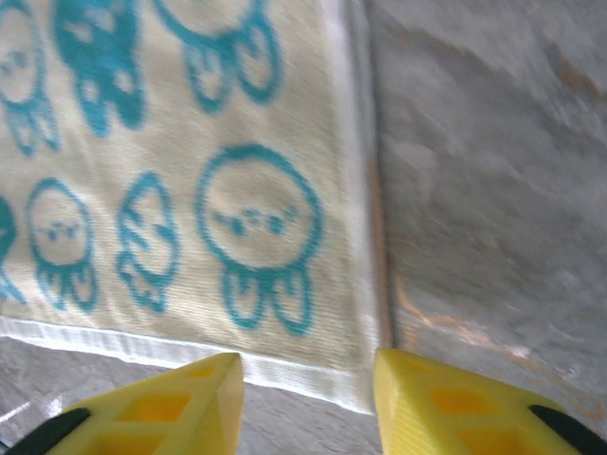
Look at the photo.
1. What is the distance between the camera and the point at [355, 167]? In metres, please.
0.114 metres or so.
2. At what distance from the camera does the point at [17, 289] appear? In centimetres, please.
Its depth is about 20.5 centimetres.
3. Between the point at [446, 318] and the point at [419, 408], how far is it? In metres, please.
Roughly 0.056 metres.
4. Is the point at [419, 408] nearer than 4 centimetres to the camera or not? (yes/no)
No.
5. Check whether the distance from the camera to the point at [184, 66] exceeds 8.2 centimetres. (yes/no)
Yes.
